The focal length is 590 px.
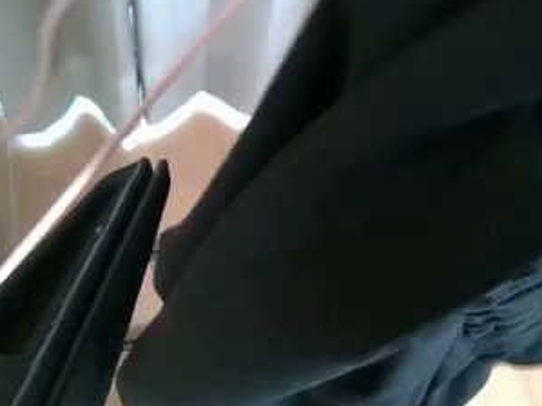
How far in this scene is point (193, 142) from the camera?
1317 millimetres

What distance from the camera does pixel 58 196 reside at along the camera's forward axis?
123.7 centimetres

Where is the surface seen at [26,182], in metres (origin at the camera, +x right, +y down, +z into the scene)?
(-0.479, -0.042, 1.235)

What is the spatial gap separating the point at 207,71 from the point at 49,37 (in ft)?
1.015

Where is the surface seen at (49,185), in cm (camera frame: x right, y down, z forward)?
(-43.6, -3.5, 124.0)

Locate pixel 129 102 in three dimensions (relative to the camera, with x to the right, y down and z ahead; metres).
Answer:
(-0.256, -0.185, 1.125)

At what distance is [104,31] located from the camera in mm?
914

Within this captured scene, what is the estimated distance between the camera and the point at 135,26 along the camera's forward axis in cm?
91.2

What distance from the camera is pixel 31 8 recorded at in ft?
2.985

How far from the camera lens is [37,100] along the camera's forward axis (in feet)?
3.681

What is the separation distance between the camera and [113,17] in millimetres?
866

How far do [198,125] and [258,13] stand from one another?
0.408 metres

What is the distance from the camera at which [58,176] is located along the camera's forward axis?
1248 mm

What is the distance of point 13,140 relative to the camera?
1.186 metres
